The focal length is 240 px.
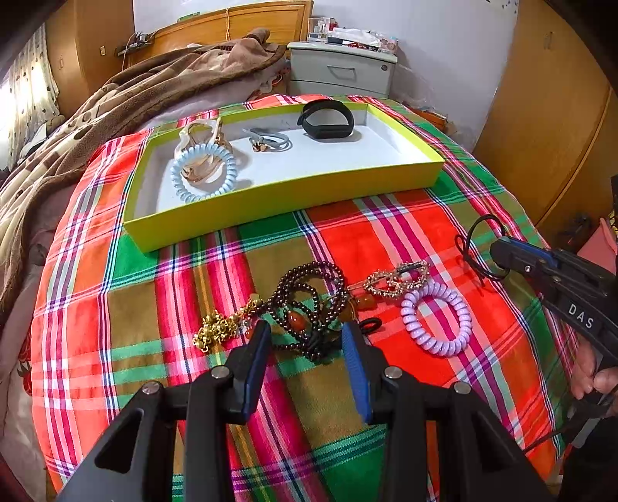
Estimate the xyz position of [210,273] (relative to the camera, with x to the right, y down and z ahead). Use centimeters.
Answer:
(-6.1, 0.5, 14.4)

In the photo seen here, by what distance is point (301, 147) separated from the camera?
0.23 m

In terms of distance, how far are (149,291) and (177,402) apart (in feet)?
0.31

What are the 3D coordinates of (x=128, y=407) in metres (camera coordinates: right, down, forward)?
(-0.059, 0.047, 0.052)

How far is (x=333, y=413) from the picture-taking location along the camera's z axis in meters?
0.10

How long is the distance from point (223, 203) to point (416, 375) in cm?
15.8

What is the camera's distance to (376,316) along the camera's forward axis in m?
0.14

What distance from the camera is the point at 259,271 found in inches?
5.78

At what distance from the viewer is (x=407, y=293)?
0.456 ft

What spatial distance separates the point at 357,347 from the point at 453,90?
141.8cm

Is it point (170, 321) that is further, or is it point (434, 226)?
point (434, 226)

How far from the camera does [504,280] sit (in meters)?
0.15

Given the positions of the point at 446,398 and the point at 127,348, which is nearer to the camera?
the point at 446,398

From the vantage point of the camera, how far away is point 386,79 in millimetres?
619

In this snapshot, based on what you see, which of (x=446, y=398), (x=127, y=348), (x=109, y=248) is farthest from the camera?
(x=109, y=248)

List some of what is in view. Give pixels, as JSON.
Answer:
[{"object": "dark brown beaded necklace", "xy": [309, 305]}, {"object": "lilac spiral coil hair tie", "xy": [437, 323]}]

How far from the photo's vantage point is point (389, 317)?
0.442 ft

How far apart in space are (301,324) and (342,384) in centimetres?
3.9
